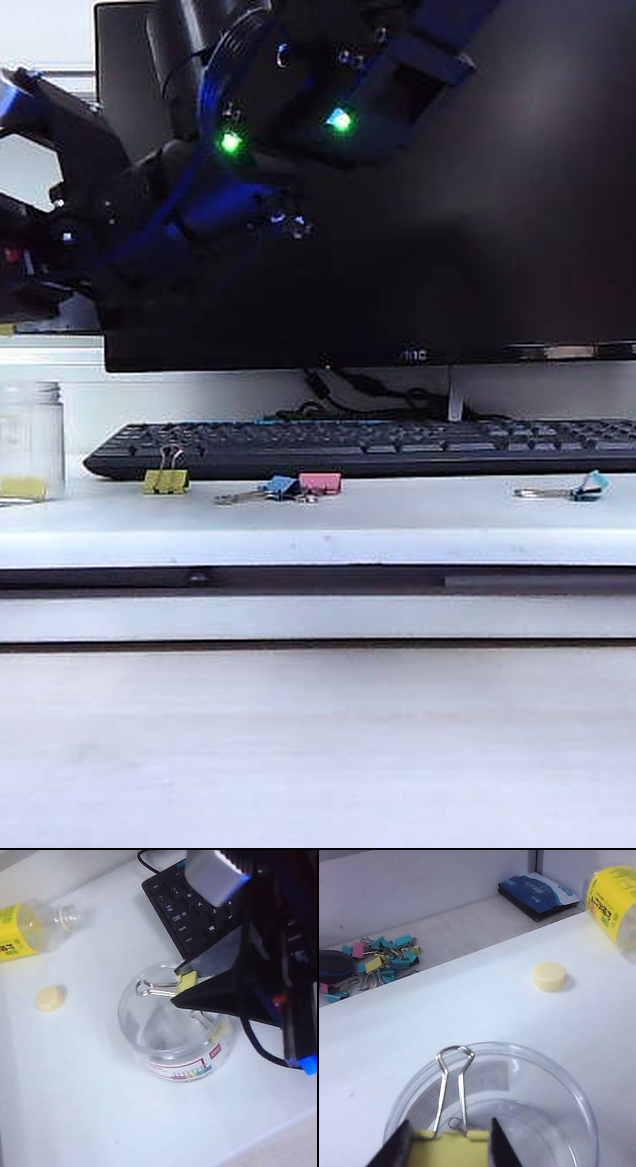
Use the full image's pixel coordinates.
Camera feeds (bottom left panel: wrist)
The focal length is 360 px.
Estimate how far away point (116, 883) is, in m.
0.54
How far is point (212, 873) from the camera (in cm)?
17.0
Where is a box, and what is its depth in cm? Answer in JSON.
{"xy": [174, 1021], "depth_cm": 39.1}
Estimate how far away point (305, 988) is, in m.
0.21
